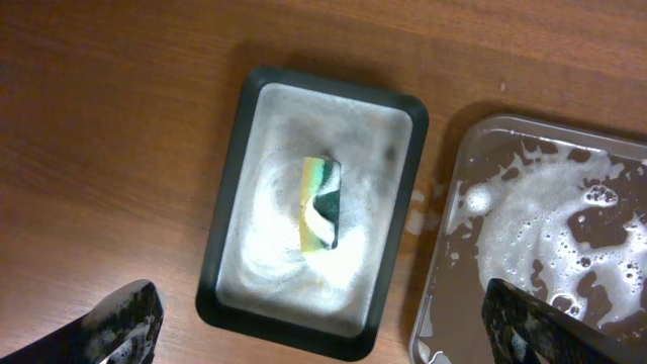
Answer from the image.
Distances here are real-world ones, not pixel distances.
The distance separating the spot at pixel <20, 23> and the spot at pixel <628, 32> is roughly sixty-eight centimetres.
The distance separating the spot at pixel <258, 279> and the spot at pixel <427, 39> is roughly thirty-two centimetres.
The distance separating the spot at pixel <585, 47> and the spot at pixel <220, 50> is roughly forty centimetres.
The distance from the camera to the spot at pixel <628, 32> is thirty-four centimetres.
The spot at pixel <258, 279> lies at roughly thirty-six centimetres from the camera.
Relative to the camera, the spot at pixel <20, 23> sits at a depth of thirty-eight centimetres.
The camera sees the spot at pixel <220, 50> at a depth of thirty-seven centimetres.
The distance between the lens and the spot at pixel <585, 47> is thirty-four centimetres.
